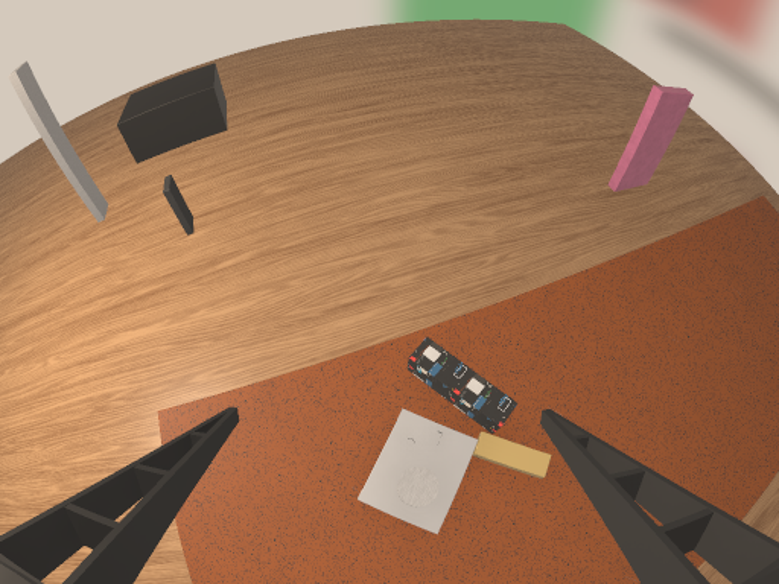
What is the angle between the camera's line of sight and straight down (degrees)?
33
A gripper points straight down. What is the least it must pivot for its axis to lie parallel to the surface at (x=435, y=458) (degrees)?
90
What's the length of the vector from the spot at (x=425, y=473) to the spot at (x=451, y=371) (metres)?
0.145
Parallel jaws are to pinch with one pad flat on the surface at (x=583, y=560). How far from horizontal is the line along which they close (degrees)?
90
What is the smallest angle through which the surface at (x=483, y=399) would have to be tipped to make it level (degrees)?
1
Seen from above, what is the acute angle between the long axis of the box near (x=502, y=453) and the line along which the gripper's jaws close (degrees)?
23
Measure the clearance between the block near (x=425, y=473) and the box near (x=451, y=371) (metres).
0.033
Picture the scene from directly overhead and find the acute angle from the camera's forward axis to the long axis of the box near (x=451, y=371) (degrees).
49
